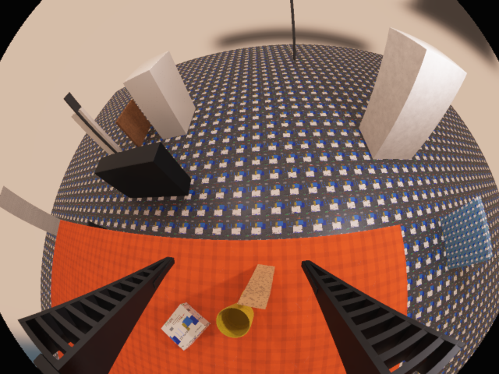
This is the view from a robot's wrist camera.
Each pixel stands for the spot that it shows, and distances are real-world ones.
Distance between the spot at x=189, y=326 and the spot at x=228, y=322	10cm
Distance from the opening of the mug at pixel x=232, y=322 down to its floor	8cm
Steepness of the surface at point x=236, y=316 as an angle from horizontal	0°
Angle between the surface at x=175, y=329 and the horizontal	0°
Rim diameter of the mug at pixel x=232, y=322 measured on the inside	7cm
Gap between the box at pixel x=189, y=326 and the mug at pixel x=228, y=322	5cm
